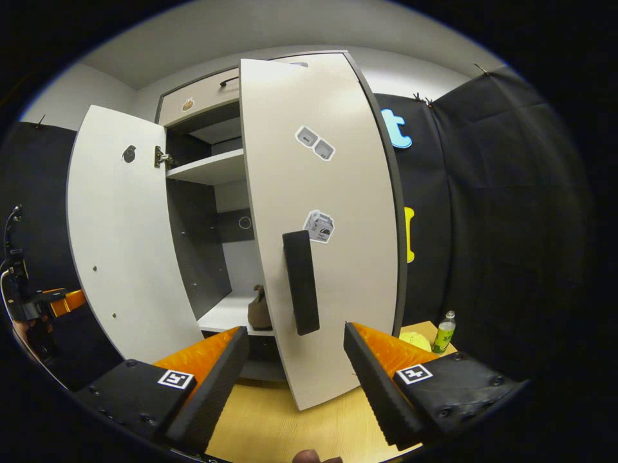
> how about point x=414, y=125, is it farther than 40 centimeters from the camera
Yes.
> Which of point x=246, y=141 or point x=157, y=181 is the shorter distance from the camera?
Point x=246, y=141.
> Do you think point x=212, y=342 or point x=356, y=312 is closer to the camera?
Point x=212, y=342.
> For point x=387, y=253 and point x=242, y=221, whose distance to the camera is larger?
Point x=242, y=221.
